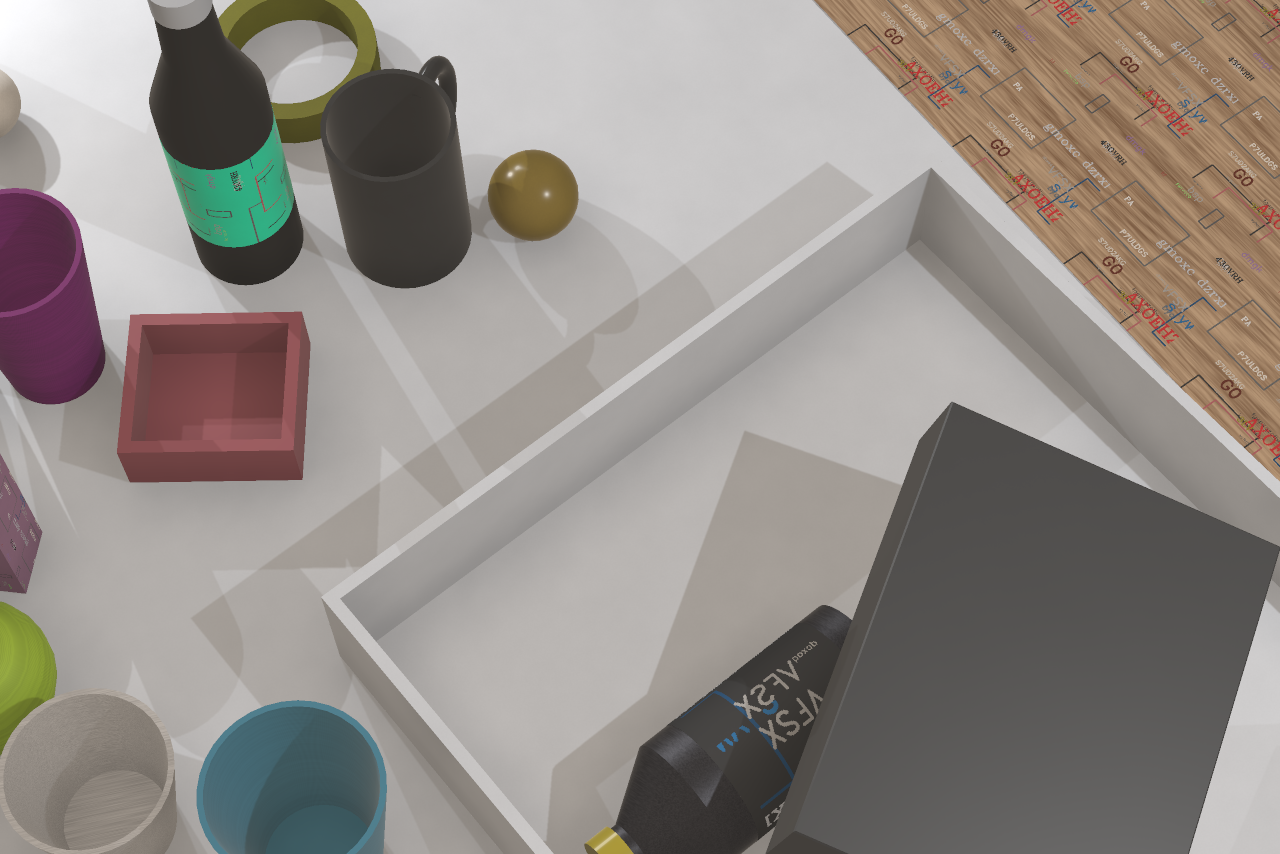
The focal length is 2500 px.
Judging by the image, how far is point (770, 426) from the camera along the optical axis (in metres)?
1.331

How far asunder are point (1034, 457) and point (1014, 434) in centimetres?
1.4

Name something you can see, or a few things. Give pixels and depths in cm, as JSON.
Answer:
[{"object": "tray", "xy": [215, 397], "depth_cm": 134.4}]

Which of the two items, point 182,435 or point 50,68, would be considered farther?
point 50,68

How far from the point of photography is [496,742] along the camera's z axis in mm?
1251

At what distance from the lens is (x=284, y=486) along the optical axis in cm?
132.3

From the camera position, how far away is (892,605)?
1.146 metres

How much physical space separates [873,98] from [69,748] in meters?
0.578

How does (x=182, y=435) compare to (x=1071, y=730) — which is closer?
(x=1071, y=730)

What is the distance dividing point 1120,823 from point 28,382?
607mm

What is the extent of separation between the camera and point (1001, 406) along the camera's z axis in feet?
4.378

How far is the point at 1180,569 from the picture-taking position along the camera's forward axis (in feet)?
3.869

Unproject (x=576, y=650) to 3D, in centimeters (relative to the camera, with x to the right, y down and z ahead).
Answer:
(-3.2, 11.4, 127.3)

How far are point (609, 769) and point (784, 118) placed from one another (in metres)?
0.403

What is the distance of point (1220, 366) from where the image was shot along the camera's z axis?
7.553 feet

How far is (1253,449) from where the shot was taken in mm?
2262

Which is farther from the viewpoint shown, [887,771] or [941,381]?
[941,381]

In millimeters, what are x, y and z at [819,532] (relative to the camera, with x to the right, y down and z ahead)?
(93, 55, 1302)
